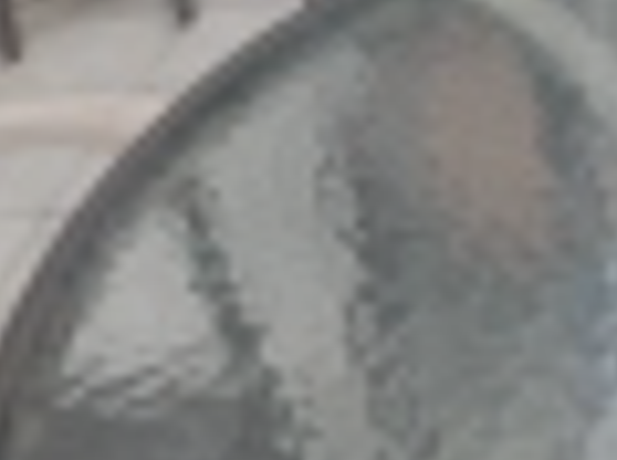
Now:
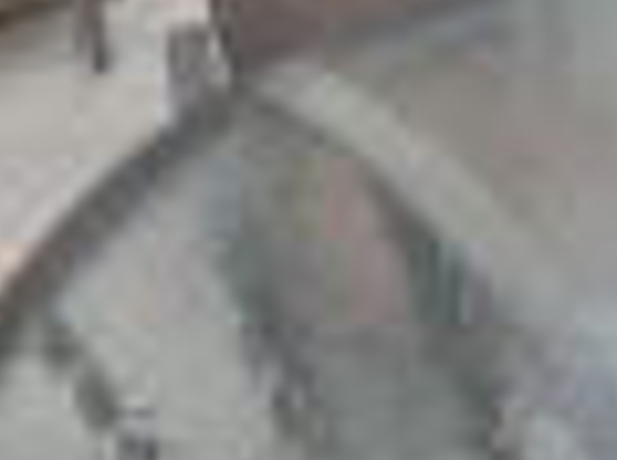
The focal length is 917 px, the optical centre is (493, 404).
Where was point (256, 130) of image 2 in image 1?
[416, 8]
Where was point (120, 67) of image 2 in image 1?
[203, 21]
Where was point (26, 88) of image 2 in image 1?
[107, 34]
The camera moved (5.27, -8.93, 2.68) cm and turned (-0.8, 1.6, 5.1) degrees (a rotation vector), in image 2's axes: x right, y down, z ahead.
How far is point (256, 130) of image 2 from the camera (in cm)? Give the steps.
Same point in image 1: (416, 8)
Lens distortion: too large to triangulate
Depth ≈ 46.0 cm
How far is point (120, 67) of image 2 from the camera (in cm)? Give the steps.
Same point in image 1: (203, 21)
Lens distortion: too large to triangulate
Depth ≈ 210.9 cm
